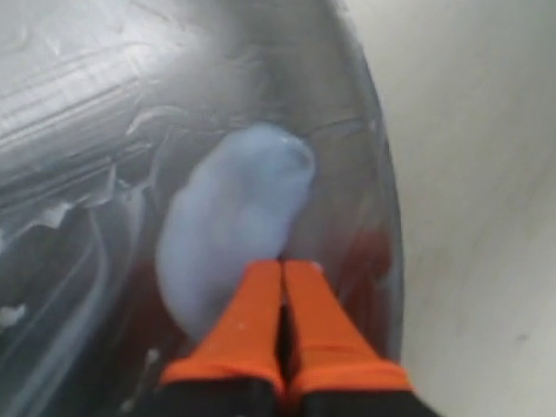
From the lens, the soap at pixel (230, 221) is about 125mm away.
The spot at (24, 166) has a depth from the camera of 111mm.
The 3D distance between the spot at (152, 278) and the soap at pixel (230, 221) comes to 20mm.
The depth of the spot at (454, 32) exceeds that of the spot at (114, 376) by 24mm.
